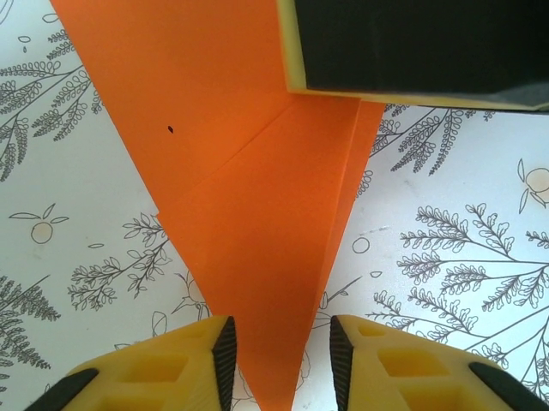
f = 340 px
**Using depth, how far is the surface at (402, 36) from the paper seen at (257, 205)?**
~7.9 cm

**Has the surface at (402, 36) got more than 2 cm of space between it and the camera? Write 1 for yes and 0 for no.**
1

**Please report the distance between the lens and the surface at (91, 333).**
~12.5 cm

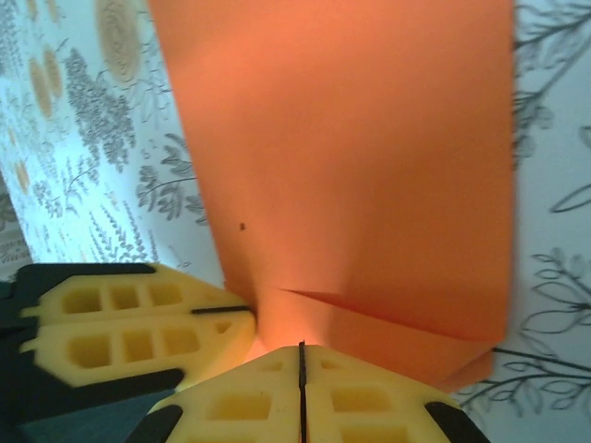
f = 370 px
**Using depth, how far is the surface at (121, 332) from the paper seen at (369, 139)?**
~8.4 cm

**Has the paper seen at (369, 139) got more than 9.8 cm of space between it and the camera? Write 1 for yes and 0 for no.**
0

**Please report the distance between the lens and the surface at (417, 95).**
~6.8 cm

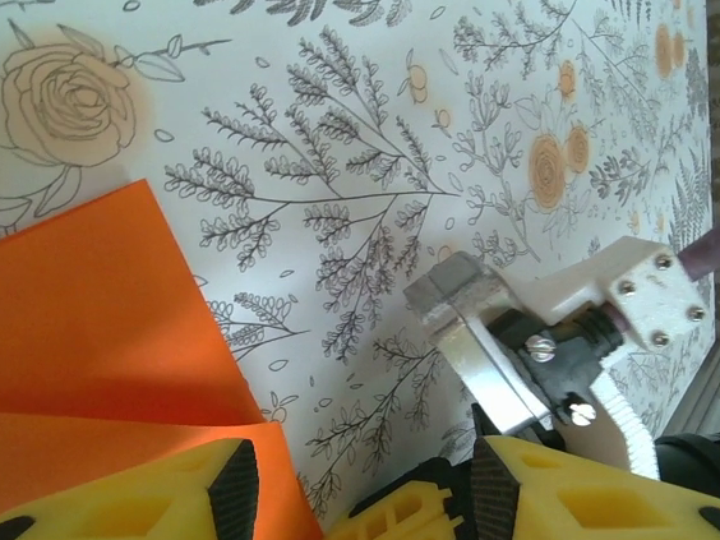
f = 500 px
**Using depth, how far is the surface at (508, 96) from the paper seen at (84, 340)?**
~20.3 cm

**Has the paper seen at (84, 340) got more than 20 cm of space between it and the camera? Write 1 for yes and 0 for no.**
0

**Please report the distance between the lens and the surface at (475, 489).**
~9.2 cm

